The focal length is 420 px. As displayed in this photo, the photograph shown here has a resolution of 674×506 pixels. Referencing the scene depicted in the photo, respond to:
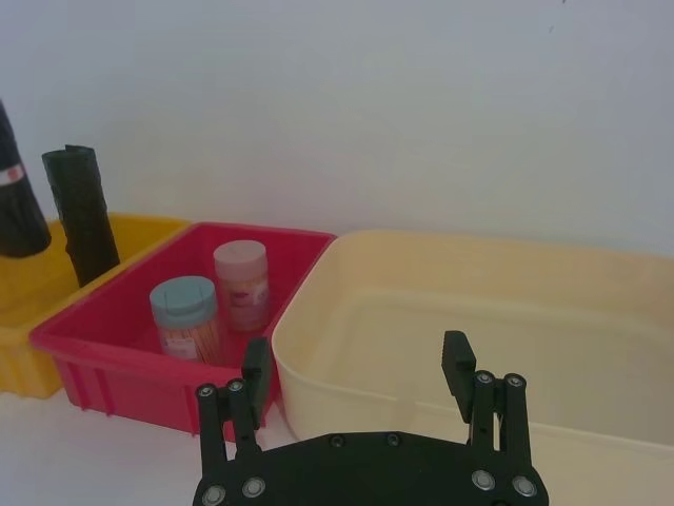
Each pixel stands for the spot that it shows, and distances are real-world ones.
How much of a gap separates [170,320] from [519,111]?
1.300ft

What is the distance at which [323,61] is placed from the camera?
460 millimetres

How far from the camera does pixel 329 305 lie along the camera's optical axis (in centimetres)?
42.0

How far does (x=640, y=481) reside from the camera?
0.220 meters

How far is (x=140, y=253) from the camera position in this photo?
0.418 m

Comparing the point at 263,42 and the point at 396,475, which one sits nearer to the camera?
the point at 396,475

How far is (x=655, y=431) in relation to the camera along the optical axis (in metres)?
0.316

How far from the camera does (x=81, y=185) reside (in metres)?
0.419

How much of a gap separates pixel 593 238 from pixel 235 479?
49.0 centimetres

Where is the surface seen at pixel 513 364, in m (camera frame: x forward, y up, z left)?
(0.377, -0.102, -0.160)

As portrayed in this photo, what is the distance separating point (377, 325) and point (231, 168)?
281mm

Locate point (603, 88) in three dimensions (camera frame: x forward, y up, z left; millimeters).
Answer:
(407, 164, -264)

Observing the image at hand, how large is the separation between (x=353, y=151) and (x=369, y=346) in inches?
9.16

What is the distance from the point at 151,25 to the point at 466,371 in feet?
1.732

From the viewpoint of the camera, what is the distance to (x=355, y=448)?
4.32 inches

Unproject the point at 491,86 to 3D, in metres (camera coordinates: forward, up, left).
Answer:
(0.432, 0.175, -0.160)

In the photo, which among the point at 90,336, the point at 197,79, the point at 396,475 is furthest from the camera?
the point at 197,79

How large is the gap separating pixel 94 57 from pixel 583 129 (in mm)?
580

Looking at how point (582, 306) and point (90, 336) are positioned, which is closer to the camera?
point (90, 336)

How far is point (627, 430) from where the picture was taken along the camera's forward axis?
0.317m

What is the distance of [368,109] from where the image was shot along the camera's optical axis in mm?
471

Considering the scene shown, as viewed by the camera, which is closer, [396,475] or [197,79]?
[396,475]

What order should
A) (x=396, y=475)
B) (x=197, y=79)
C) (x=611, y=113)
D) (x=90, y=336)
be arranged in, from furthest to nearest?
(x=197, y=79), (x=611, y=113), (x=90, y=336), (x=396, y=475)
